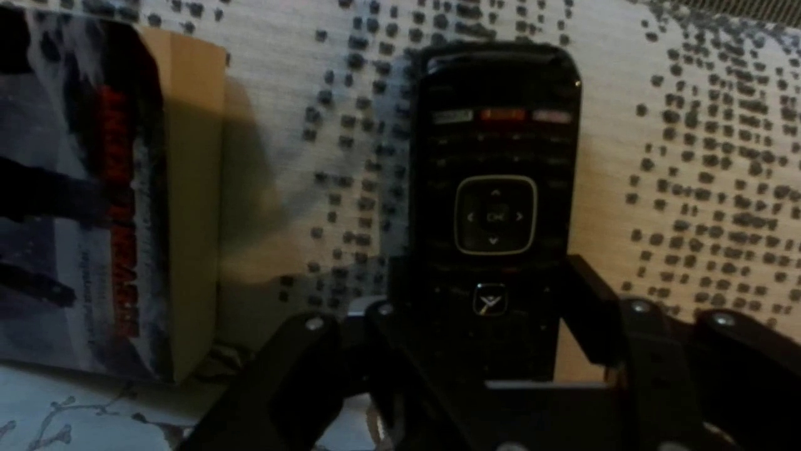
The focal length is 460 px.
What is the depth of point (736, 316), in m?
0.117
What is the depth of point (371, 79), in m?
0.157
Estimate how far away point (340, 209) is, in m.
0.163
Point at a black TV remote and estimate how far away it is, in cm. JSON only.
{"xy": [499, 89], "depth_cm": 13.8}
